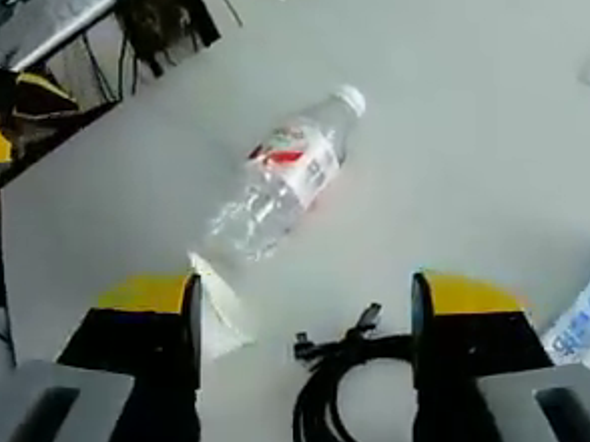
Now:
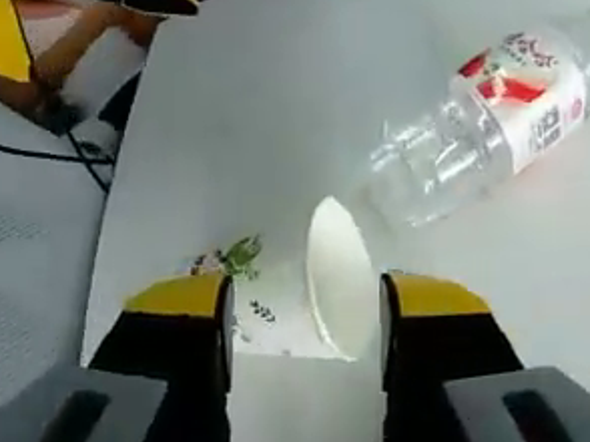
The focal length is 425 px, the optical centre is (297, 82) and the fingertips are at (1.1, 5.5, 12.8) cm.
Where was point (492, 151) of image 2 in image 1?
[283, 199]
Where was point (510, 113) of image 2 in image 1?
[287, 172]
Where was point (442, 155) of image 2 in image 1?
[251, 207]
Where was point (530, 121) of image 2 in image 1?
[302, 174]
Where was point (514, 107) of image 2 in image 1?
[287, 167]
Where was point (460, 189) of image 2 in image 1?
[272, 227]
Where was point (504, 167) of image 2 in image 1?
[297, 211]
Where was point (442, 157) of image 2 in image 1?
[254, 210]
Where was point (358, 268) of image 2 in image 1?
[228, 297]
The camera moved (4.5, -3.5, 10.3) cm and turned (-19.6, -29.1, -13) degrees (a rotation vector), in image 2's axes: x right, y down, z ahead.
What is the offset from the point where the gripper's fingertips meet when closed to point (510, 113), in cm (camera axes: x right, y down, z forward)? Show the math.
In image 1: (287, 172)
Lens distortion: significant, but it mostly cancels in the depth
With the camera's turn undone = (287, 172) rotated by (19.6, 29.1, 13) degrees = (514, 47)
Disparity in y = 47 - 113 = -66 px
Pixels from centre = 47 - 82 = -35 px
Depth = (focal length * move down - pixels from centre * move ahead) / disparity = (425 * (-3.5) - (-35) * 10.3) / (-66) = (-1487.5 - (-360.5)) / (-66) = -1127 / (-66) = 17.1 cm
Right of the camera ~ 9.4 cm
Down from the camera ~ 1.4 cm
Offset = (right, down, depth) - fingertips = (9.4, 1.4, 17.1) - (1.1, 5.5, 12.8) = (8.3, -4.1, 4.3) cm
Would closing now pinch that exact spot? no
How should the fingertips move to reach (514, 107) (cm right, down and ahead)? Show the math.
In image 1: (287, 167)
Lens distortion: significant, but it mostly cancels in the depth
With the camera's turn undone = (287, 167) rotated by (19.6, 29.1, 13) degrees = (515, 42)
Disparity in y = 42 - 107 = -65 px
Pixels from centre = 42 - 82 = -40 px
Depth = (focal length * move down - pixels from centre * move ahead) / disparity = (425 * (-3.5) - (-40) * 10.3) / (-65) = (-1487.5 - (-412)) / (-65) = -1075.5 / (-65) = 16.5 cm
Right of the camera ~ 9.3 cm
Down from the camera ~ 1.1 cm
Offset = (right, down, depth) - fingertips = (9.3, 1.1, 16.5) - (1.1, 5.5, 12.8) = (8.2, -4.4, 3.7) cm
Would closing now pinch that exact spot? no
